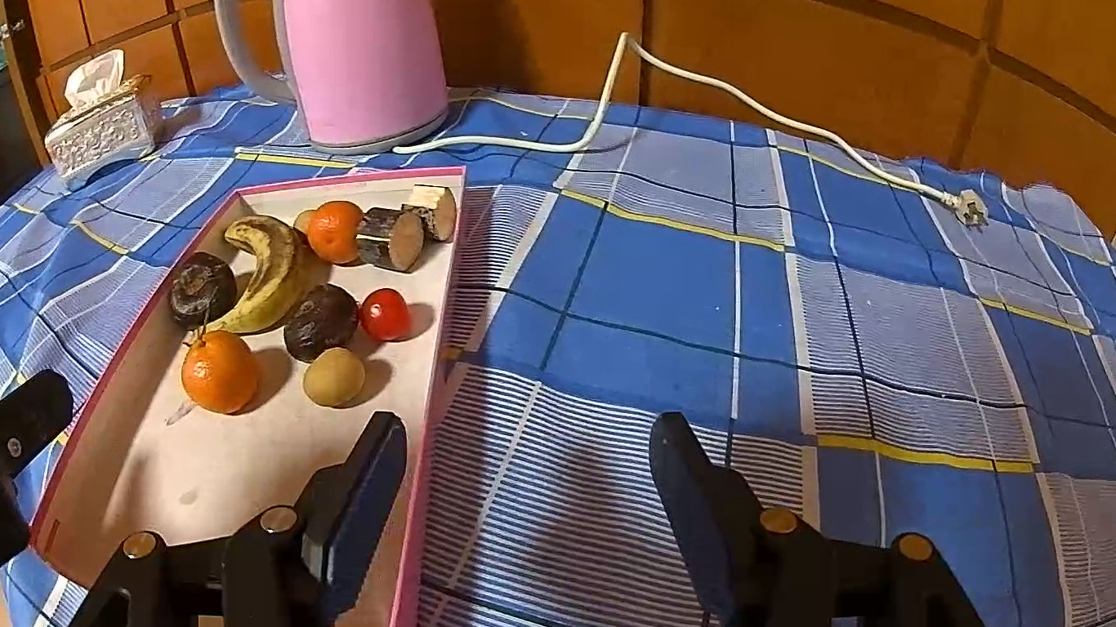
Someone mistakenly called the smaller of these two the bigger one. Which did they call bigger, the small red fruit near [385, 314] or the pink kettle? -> The small red fruit.
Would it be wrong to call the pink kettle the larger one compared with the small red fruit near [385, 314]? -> No.
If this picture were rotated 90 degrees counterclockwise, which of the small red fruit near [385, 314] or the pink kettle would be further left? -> The pink kettle.
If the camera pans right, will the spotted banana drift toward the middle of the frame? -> No.
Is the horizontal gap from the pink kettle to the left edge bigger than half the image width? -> No.
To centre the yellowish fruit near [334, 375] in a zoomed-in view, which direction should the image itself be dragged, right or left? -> Right.
